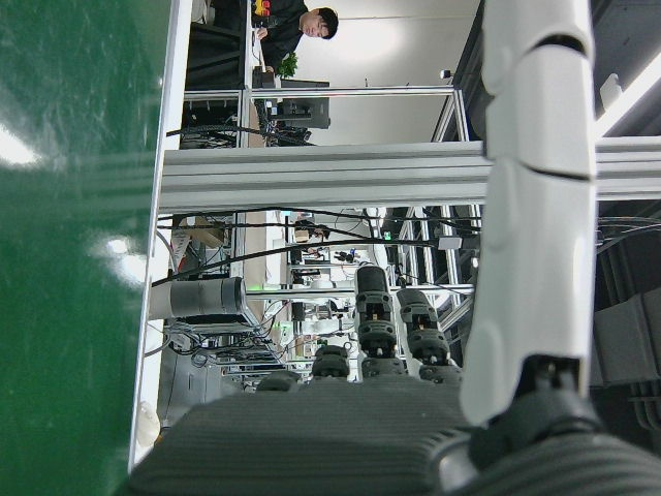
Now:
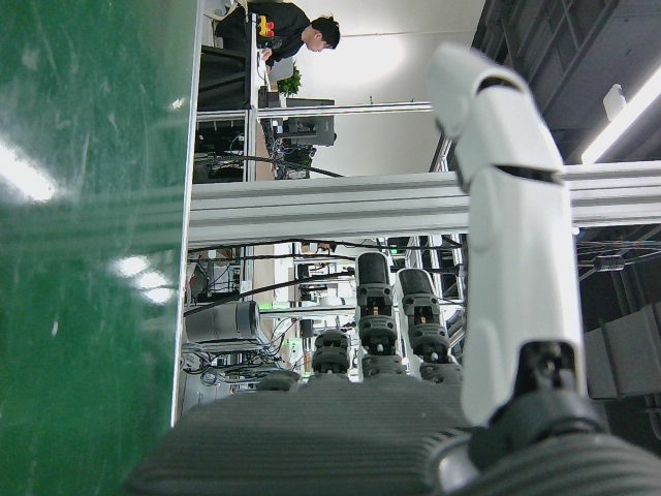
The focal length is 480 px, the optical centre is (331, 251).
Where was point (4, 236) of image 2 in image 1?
out of view
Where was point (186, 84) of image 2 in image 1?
[160, 38]
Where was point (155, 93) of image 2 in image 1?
[122, 40]
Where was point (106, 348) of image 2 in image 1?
[60, 290]
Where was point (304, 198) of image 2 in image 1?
[285, 166]
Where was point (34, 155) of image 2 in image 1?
out of view
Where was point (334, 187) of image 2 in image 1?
[315, 156]
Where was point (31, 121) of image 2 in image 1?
out of view
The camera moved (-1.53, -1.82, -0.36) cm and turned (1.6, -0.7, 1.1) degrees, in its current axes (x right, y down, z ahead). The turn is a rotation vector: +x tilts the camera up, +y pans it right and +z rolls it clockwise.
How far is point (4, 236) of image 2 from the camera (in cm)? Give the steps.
Same point in image 1: out of view, so can't triangulate
Estimated depth ≈ 14.5 cm
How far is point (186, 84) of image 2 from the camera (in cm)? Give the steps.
Same point in image 1: (160, 38)
Lens distortion: small
With the camera's turn undone = (160, 38) rotated by (-1.6, 0.7, -1.1) degrees = (165, 58)
Disparity in y = 58 − 84 = -26 px
Pixels from centre = 58 − 251 = -193 px
Depth = (focal length × move down − pixels from centre × move ahead) / disparity = (480 × (-1.82) − (-193) × (-0.36)) / (-26) = (-873.6 − 69.48) / (-26) = -943.08 / (-26) = 36.3 cm
